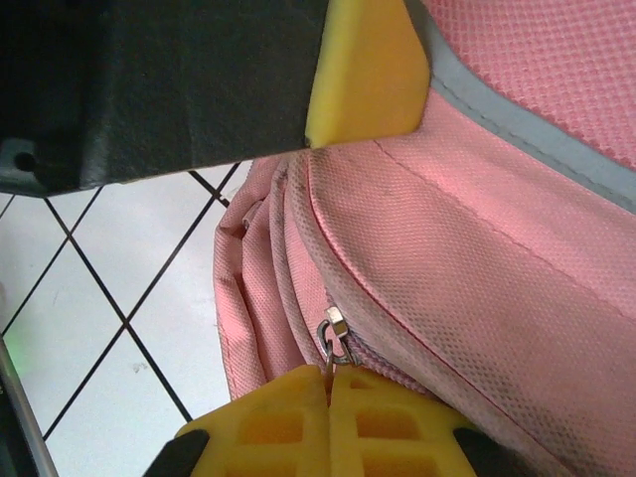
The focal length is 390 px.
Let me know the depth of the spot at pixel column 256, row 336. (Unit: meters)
It's roughly 0.122 m from the lens.
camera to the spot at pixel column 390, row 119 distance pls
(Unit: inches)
3.3 in, roughly.
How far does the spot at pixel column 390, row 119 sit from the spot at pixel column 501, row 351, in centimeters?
Looks like 5.1 cm.
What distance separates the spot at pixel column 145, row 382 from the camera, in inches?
Close to 9.0 in.
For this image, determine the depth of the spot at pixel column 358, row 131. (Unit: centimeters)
Somewhere near 7.6 cm.
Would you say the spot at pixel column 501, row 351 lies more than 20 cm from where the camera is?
No
